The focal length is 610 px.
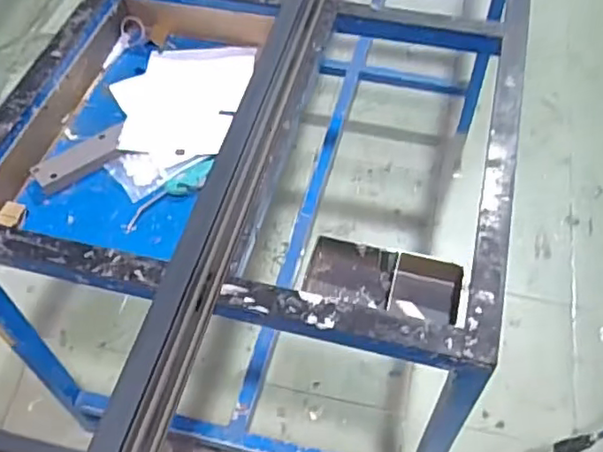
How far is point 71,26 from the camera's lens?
108.8cm

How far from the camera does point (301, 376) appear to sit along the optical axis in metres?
1.52

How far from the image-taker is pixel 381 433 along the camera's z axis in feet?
4.84

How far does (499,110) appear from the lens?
3.142ft

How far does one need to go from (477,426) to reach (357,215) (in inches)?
27.27

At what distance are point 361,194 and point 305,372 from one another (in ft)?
1.97

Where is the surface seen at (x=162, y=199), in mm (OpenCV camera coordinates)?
(-224, -42, 987)

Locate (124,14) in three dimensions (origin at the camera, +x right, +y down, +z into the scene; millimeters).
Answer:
(-348, -414, 1218)

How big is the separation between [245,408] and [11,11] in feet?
6.39

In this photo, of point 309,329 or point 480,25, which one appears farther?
point 480,25

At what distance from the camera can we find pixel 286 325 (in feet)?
2.46

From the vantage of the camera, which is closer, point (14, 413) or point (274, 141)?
point (274, 141)

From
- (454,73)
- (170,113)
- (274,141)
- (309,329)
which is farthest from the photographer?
(454,73)

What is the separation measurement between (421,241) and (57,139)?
3.472 ft

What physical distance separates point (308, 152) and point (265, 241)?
34.7cm

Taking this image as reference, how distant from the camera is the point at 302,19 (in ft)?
3.19

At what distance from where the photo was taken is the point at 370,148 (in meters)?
2.00

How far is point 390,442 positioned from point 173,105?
93.9 centimetres

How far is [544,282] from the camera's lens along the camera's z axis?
1.71 meters

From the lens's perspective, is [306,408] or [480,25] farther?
[306,408]

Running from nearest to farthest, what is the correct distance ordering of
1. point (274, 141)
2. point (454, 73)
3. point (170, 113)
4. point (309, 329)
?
point (309, 329), point (274, 141), point (170, 113), point (454, 73)

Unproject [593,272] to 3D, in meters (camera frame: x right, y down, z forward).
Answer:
(0.808, 0.130, 1.687)

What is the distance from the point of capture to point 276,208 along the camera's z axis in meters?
1.84
